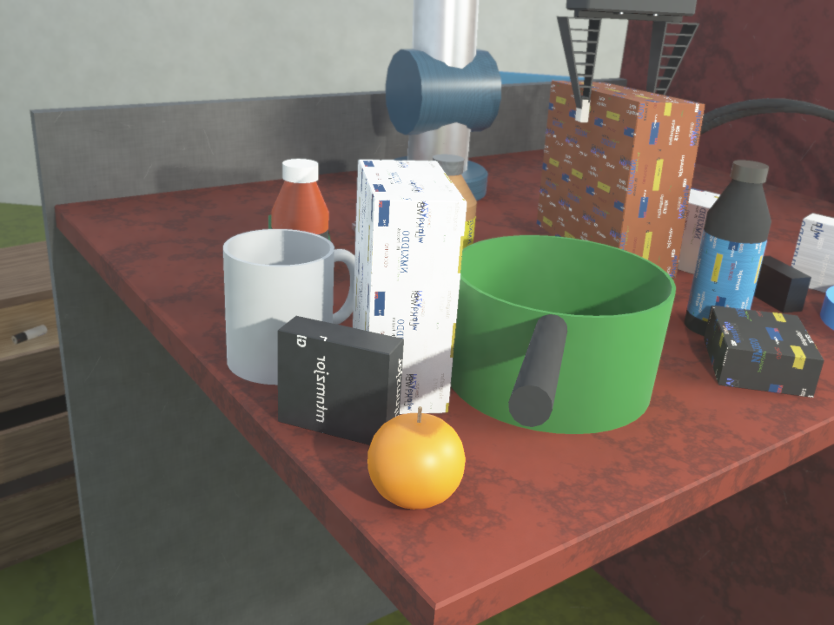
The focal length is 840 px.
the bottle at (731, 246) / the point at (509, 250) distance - 201 millimeters
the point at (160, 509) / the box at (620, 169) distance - 886 millimeters
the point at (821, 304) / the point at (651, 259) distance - 239 millimeters
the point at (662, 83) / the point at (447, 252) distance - 381 millimeters
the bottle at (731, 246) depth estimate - 745 millimeters
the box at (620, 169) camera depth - 748 millimeters
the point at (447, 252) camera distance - 575 millimeters
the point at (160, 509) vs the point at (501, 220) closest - The point at (501, 220)
